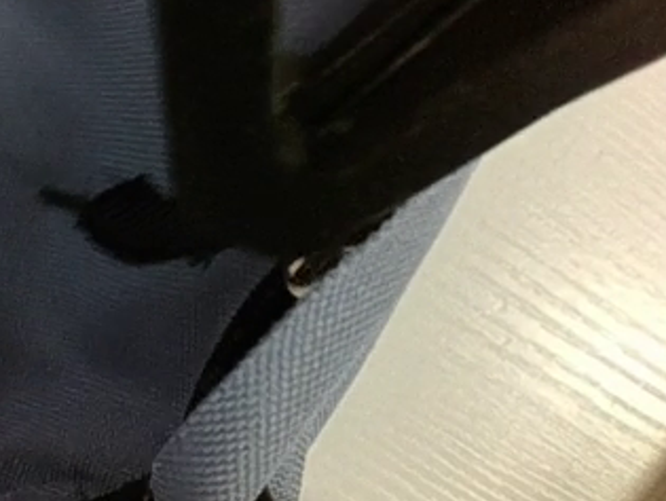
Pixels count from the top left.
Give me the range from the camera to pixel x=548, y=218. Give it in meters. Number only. 0.145
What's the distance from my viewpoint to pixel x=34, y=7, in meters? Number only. 0.144
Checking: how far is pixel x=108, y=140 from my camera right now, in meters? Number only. 0.141
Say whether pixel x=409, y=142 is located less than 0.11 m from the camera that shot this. Yes
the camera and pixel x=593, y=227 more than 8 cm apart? Yes
